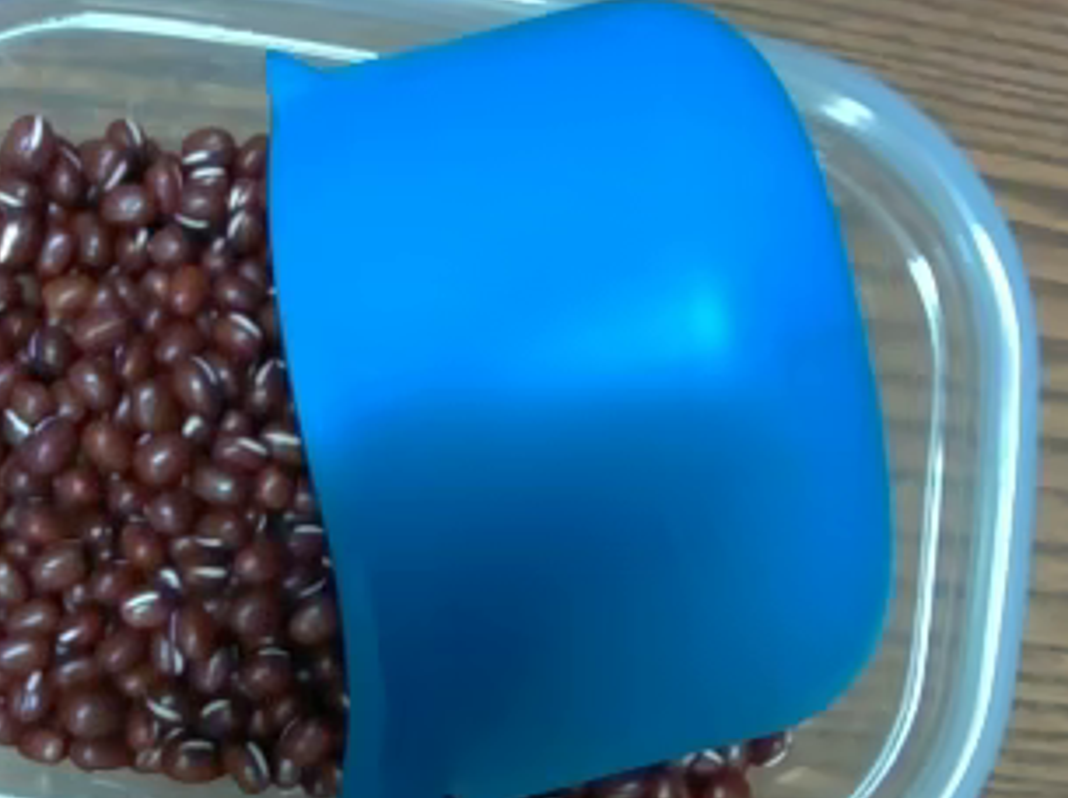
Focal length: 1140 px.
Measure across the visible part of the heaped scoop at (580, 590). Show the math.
Real size ≈ 5.2 cm
Edge pixels: (340, 592), (883, 588)
Size in pixels = √((883 - 340)² + (592 - 588)²) = 543 px
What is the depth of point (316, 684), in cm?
15.4
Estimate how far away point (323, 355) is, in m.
0.096
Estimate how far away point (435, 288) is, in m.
0.096
